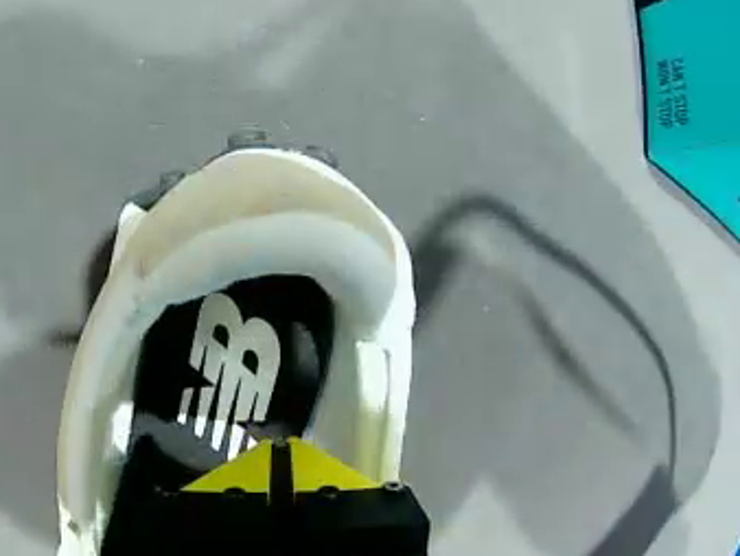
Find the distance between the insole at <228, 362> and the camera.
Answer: 123 mm
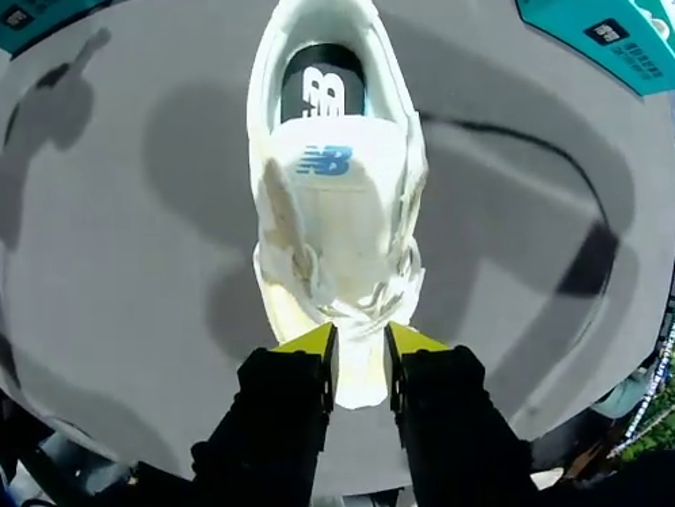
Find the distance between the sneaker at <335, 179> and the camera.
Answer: 114 mm
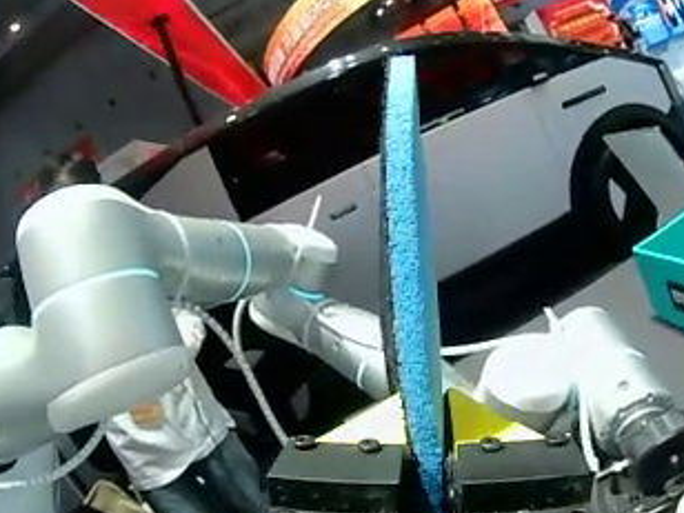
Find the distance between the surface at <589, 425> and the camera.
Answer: 435 mm
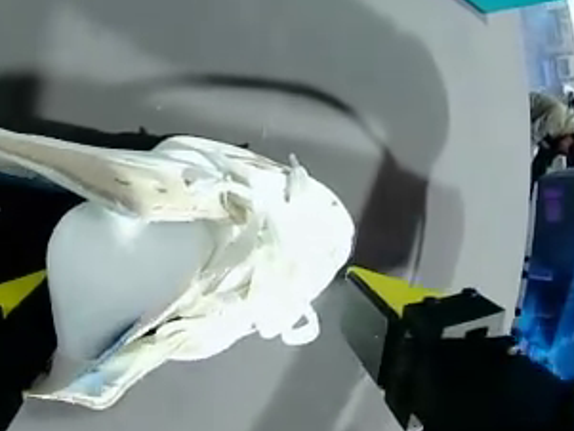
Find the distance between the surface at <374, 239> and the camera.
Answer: 349 mm
